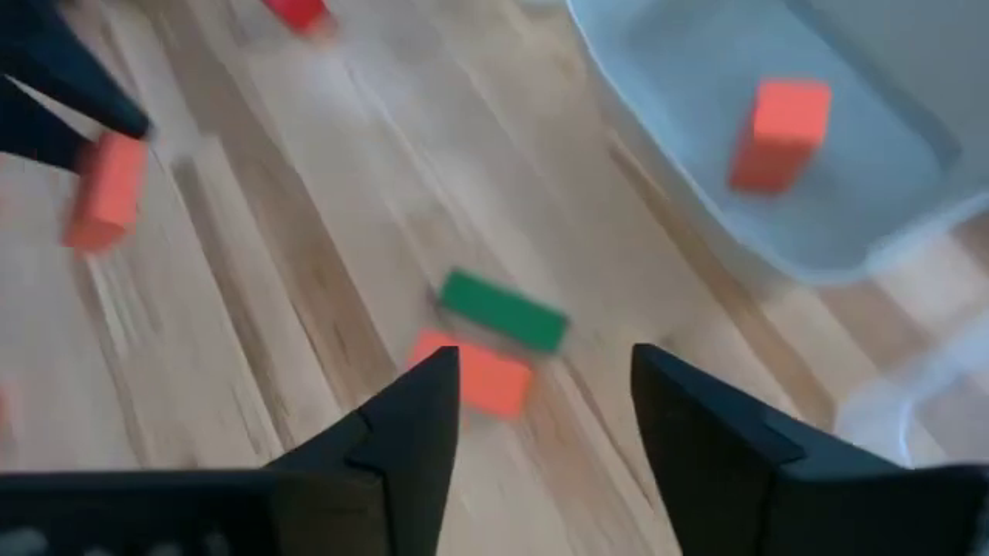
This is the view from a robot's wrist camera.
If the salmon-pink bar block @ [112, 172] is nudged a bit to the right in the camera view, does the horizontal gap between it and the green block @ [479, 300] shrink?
yes
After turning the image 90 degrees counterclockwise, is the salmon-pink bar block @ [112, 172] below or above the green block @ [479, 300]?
below
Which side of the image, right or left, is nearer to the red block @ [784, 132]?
right
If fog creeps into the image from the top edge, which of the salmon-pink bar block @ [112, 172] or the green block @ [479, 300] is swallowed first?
the salmon-pink bar block
